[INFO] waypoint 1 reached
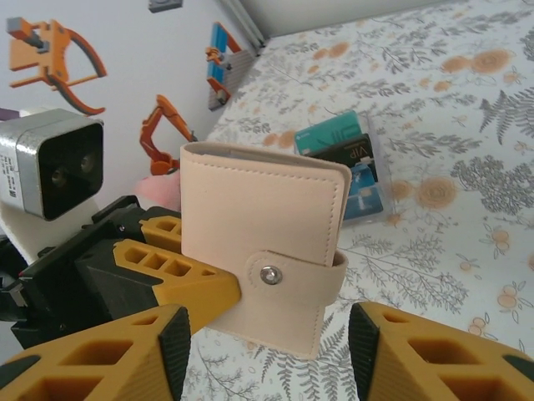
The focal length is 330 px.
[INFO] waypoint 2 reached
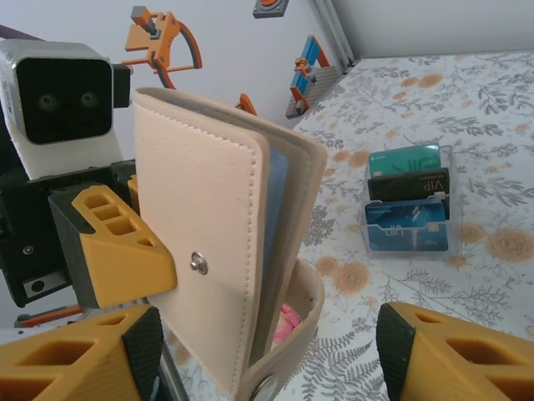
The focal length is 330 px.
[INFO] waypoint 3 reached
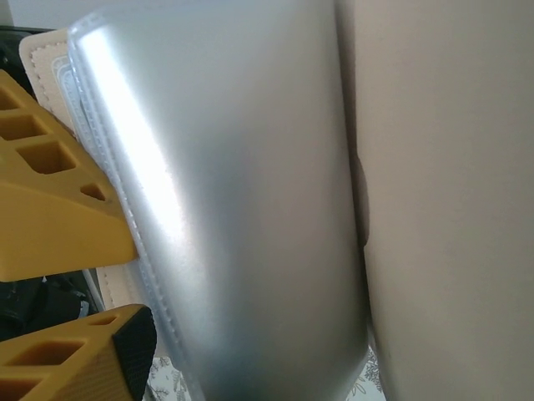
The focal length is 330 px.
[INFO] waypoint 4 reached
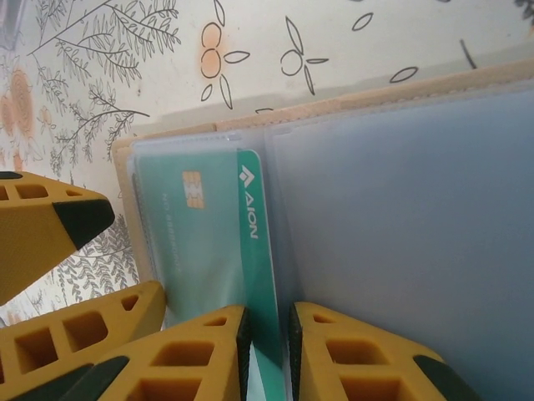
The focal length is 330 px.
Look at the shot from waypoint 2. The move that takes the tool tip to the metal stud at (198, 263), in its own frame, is 25 millimeters to the left, 1 millimeter up and 25 millimeters forward.
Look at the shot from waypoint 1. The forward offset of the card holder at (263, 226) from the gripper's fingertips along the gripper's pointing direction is 55 millimeters.
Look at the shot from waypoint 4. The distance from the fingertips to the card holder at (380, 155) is 55 millimeters.
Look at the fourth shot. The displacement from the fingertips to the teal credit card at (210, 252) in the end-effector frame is 19 millimeters to the left, 11 millimeters up and 17 millimeters forward.
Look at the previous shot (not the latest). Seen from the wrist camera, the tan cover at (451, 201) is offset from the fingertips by 33 millimeters to the right.
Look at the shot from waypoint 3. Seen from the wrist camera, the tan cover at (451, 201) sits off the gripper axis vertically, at 46 millimeters up.
